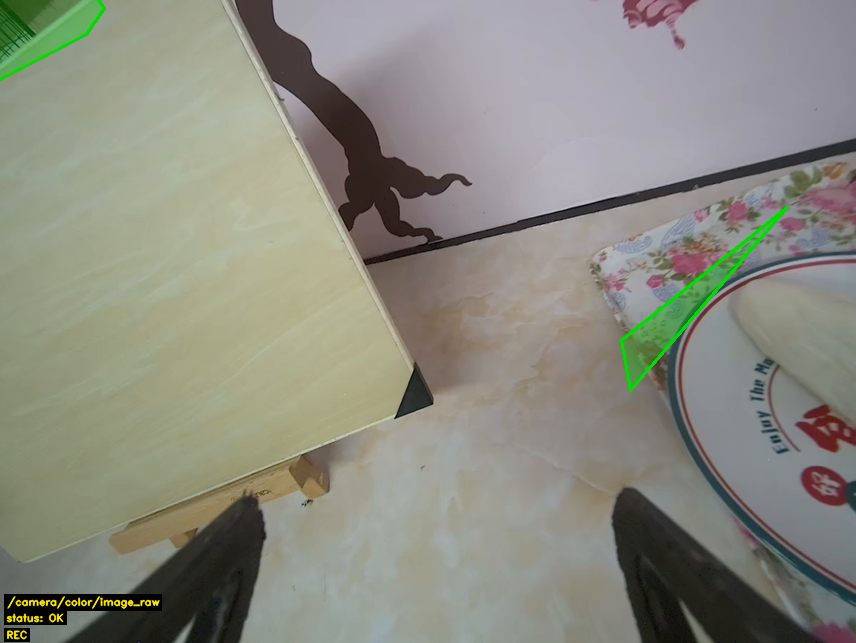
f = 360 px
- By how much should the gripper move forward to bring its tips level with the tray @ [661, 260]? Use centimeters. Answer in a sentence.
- The tray @ [661, 260] lies ahead of the gripper tips, along the gripper axis, by 24.8 centimetres.
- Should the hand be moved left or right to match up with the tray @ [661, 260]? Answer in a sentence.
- Horizontally, the tray @ [661, 260] is offset from the gripper to the right.
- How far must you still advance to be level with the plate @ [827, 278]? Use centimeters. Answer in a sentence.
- Measured along the approach axis, the fingertips are short of the plate @ [827, 278] by 15.9 centimetres.
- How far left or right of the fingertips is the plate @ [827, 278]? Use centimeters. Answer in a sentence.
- Relative to the jaws, the side-to-side position of the plate @ [827, 278] is 25.4 centimetres right.
